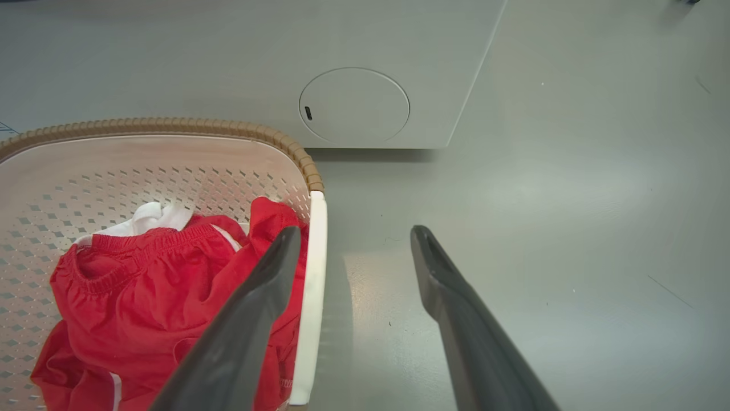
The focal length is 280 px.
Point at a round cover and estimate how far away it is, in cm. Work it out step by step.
Position in the image: (353, 106)
Edge pixels: (299, 111), (408, 100)
Apparent size = √((408 - 299)² + (111 - 100)²) = 110 px
True size ≈ 10.3 cm
Depth = focal length × true size / apparent size = 280 × 10.3 / 110 = 26.2 cm
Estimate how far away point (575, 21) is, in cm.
48.5
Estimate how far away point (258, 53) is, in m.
0.213
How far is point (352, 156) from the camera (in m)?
0.370
